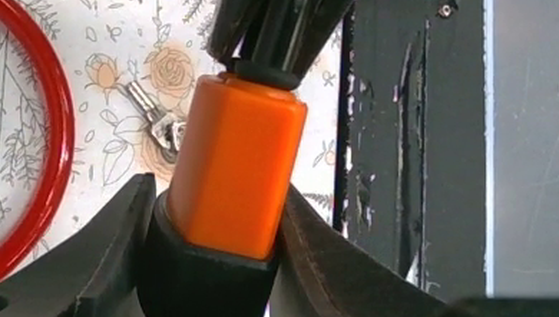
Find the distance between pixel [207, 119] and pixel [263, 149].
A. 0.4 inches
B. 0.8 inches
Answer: A
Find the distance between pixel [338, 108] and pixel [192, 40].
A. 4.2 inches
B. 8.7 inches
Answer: A
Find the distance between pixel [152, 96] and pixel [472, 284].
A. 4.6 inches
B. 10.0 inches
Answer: B
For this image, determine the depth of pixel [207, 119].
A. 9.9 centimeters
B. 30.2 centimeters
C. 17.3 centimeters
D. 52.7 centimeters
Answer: A
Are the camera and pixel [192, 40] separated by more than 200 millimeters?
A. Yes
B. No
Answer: A
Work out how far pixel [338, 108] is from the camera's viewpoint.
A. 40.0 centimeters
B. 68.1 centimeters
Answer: A
